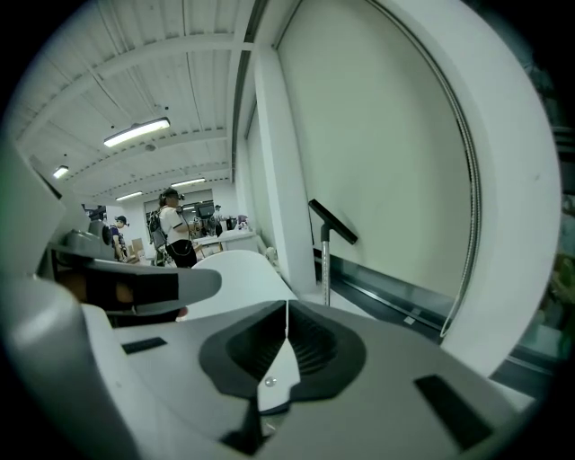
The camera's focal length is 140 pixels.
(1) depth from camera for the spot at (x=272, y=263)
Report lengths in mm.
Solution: 1409 mm.
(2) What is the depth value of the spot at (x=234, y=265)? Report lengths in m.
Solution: 1.185 m.
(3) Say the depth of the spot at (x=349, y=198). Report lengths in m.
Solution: 0.534 m.
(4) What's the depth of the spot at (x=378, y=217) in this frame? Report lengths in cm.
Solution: 42.1 cm.
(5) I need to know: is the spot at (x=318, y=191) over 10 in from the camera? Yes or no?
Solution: Yes.
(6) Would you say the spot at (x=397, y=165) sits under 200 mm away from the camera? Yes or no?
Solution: No.
